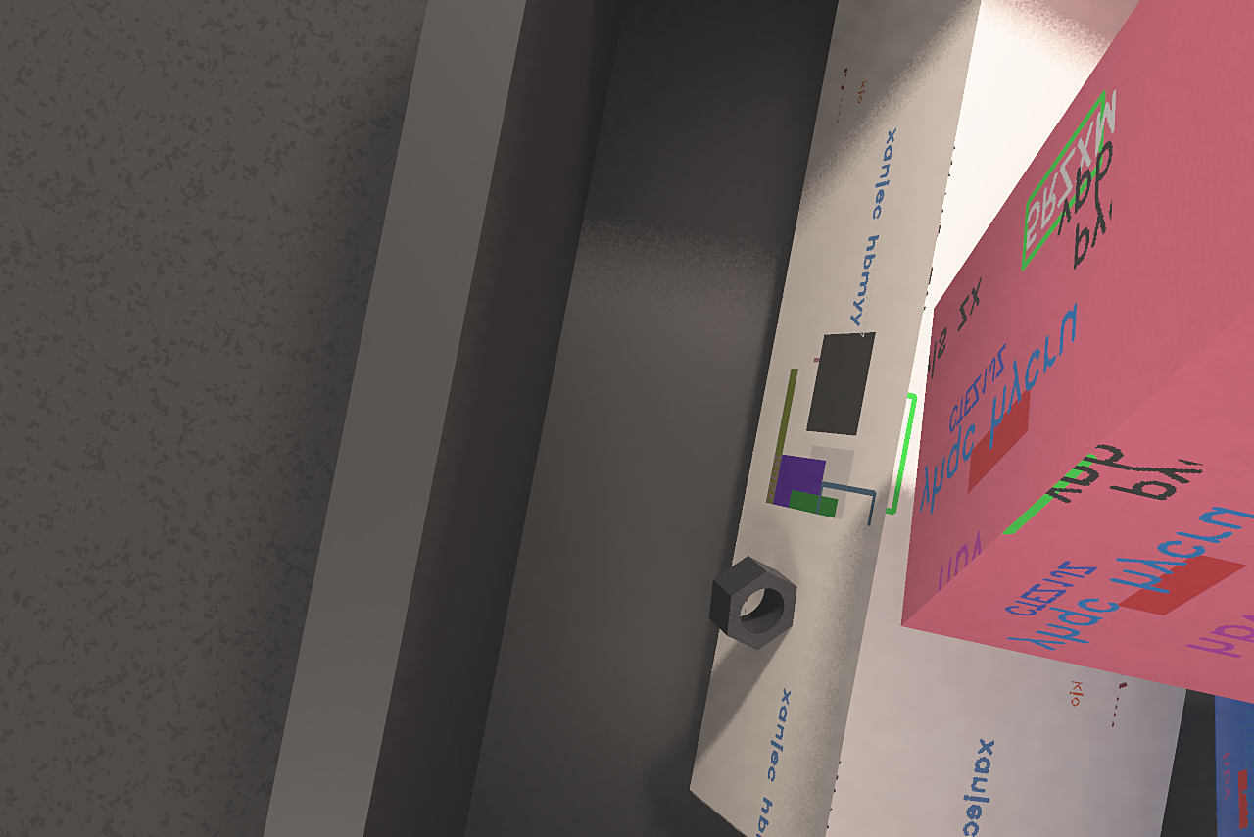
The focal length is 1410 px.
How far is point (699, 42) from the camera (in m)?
0.370
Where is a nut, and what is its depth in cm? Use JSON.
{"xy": [764, 615], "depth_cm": 30.5}
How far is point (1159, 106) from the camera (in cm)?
15.6
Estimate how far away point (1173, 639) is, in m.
0.200
